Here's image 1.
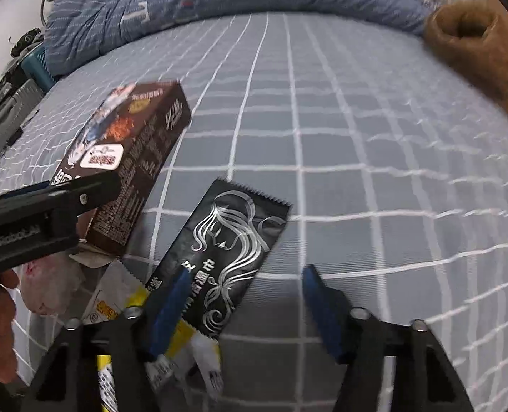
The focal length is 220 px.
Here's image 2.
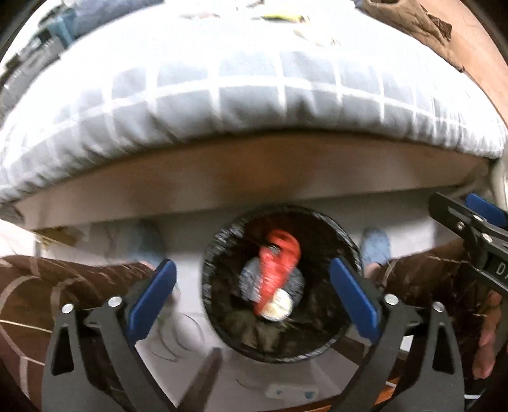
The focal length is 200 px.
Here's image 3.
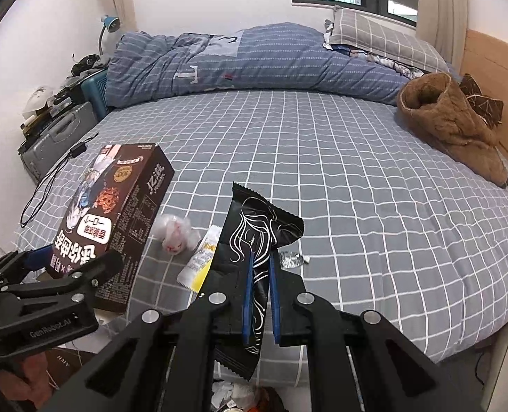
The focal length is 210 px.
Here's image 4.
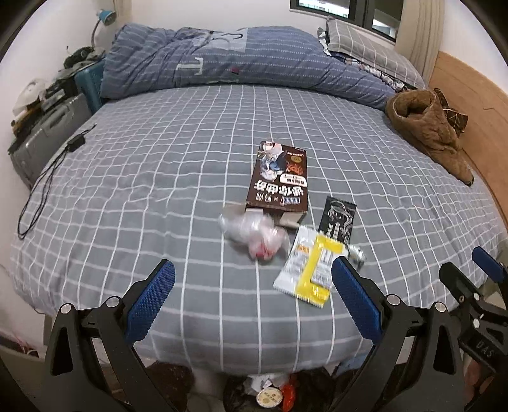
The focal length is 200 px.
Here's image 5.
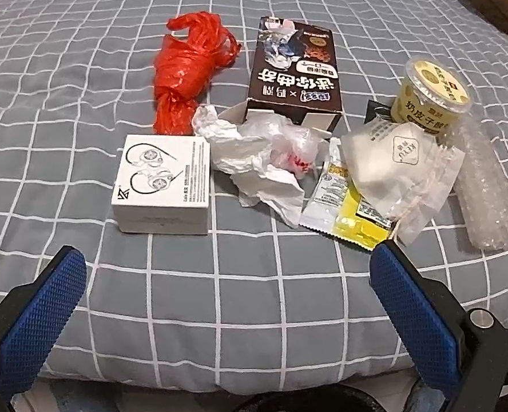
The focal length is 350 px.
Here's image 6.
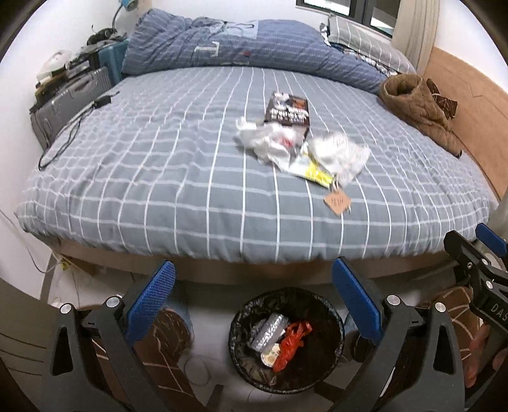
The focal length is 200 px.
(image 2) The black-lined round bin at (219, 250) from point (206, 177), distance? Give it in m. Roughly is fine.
~0.13 metres
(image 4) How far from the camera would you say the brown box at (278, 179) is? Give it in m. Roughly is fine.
~0.30 metres
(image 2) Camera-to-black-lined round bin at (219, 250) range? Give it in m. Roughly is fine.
~0.31 metres
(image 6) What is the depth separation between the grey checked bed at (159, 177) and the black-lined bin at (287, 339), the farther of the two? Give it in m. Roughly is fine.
~0.20 metres
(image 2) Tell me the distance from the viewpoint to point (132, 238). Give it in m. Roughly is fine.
~0.53 metres
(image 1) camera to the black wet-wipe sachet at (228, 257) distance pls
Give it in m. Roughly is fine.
~0.13 metres
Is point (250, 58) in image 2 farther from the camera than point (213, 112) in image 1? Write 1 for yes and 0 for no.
0
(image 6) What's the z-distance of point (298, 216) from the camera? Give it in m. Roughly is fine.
~0.27 metres
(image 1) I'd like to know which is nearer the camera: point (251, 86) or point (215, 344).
point (215, 344)
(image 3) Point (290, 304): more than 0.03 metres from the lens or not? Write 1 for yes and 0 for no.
1
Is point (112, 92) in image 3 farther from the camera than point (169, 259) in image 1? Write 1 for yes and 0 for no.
1
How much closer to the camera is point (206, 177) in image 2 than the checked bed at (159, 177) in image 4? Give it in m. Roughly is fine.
0.11 metres
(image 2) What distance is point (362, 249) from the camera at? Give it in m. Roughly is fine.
~0.52 metres
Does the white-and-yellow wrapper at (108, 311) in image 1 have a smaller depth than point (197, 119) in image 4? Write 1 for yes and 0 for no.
1
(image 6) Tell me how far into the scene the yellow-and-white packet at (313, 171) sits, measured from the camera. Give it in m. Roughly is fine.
~0.30 metres
